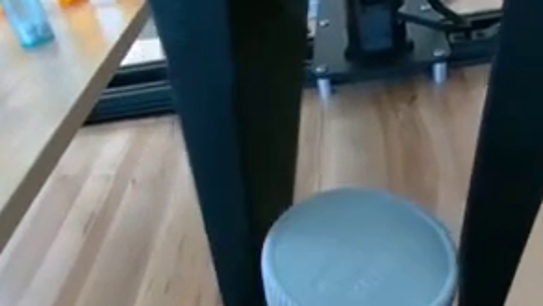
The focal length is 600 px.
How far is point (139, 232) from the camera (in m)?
0.45
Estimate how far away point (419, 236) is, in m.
0.08
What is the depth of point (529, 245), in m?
0.37
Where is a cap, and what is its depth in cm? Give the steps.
Position in the image: (360, 255)
Edges: (262, 276), (456, 276)
Apparent size = 456 - 262 = 194 px
Physical size ≈ 2.6 cm
Distance = focal length * physical size / apparent size = 600 * 2.6 / 194 = 8.0 cm
